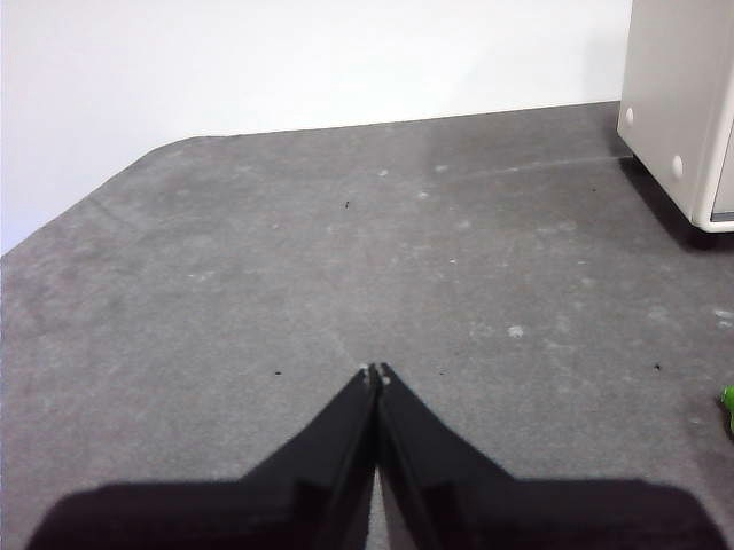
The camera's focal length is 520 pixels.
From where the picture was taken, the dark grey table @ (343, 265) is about 17.0 inches away.
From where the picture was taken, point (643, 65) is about 17.2 inches away.
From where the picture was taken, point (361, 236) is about 18.6 inches away.
